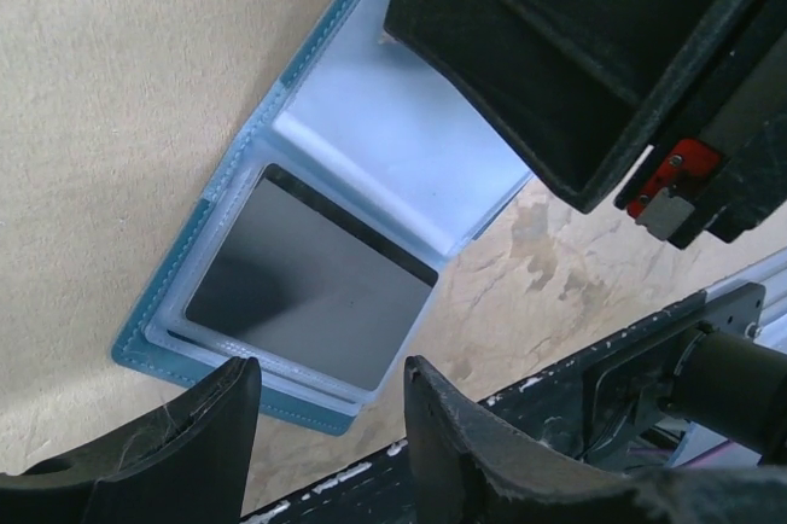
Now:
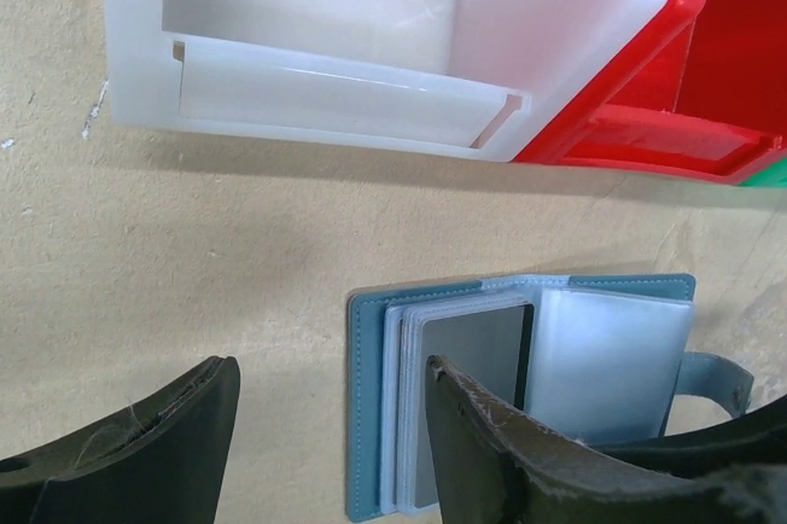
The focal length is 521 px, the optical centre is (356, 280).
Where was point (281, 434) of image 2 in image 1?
[94, 276]
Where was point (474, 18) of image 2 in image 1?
out of view
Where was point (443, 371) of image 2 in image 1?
on the gripper
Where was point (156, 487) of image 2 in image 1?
on the gripper
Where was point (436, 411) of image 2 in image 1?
on the gripper
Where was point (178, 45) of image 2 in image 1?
out of view
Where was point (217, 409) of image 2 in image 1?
on the gripper
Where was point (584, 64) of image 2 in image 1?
out of view
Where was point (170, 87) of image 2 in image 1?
out of view
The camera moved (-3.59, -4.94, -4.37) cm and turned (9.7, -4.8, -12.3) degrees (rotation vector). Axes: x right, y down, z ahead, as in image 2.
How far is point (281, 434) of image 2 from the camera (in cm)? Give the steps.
Match in image 1: (94, 276)
Lens distortion: small
Without the rotation = (94, 276) rotated by (-9.7, 4.8, 12.3) degrees = (143, 313)
Disparity in x = 143 - 281 = -138 px
Pixels from centre = 143 - 356 = -213 px
Depth = (focal length * move right - pixels from centre * move ahead) / disparity = (521 * (-3.59) - (-213) * (-4.37)) / (-138) = (-1870.39 - 930.81) / (-138) = -2801.2 / (-138) = 20.3 cm
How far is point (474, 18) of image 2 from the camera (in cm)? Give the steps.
Match in image 1: out of view, so can't triangulate
Depth ~ 17.3 cm
